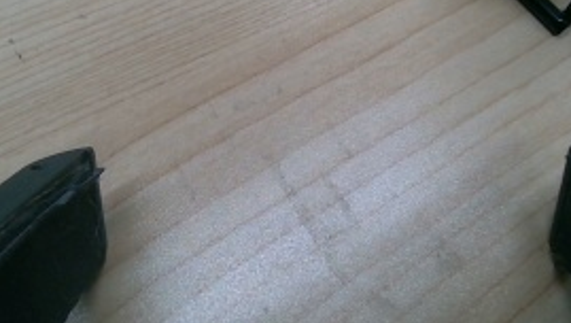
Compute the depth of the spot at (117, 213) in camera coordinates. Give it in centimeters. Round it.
Approx. 10 cm.
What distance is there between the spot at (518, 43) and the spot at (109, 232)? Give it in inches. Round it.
Approx. 4 in.
